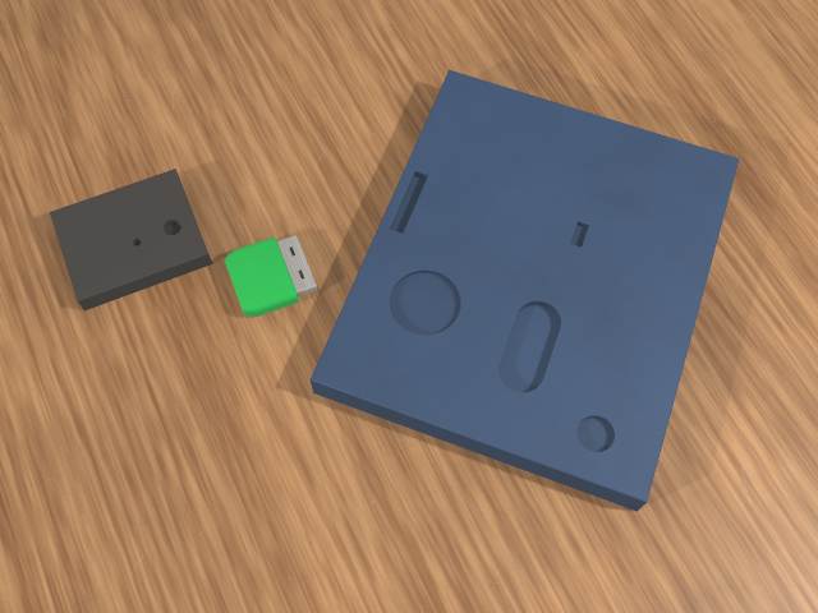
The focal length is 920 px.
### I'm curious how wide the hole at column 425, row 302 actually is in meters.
approx. 0.03 m

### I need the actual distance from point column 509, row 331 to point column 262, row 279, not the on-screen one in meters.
approx. 0.12 m

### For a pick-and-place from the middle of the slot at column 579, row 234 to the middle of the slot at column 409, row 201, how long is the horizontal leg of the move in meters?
approx. 0.09 m

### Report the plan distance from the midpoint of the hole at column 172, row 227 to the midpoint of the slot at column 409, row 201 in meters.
approx. 0.12 m

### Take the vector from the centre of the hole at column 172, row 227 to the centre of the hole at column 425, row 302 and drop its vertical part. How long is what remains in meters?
approx. 0.14 m

